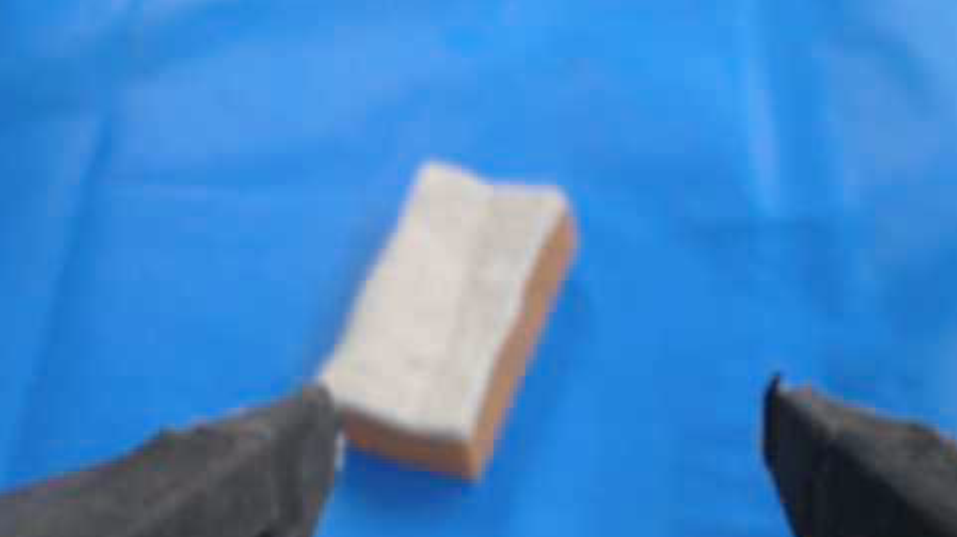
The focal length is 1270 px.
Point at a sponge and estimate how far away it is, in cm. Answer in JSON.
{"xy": [454, 317], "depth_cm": 41.7}
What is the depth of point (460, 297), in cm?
42.2
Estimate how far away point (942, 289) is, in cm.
45.1
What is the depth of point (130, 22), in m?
0.536
